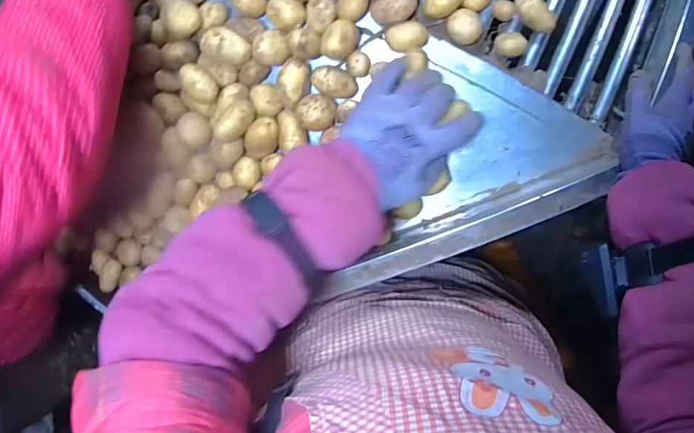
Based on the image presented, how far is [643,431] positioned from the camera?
25.5 centimetres

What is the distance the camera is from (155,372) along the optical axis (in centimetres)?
23.3

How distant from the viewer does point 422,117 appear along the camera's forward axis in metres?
0.372

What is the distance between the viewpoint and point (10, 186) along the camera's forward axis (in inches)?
8.25

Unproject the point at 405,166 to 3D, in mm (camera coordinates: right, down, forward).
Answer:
(47, -40, 359)

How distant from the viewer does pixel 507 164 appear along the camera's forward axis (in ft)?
1.453

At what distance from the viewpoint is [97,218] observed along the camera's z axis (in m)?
0.509

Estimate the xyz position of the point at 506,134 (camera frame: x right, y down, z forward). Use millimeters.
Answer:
(164, -83, 438)

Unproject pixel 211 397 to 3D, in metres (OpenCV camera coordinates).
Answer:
(-0.077, 0.105, 0.238)

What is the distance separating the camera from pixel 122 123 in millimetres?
473

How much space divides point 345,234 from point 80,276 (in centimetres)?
54.8

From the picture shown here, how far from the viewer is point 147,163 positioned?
0.474m

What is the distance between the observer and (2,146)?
0.663 feet

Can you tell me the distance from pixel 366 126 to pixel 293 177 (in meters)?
0.080
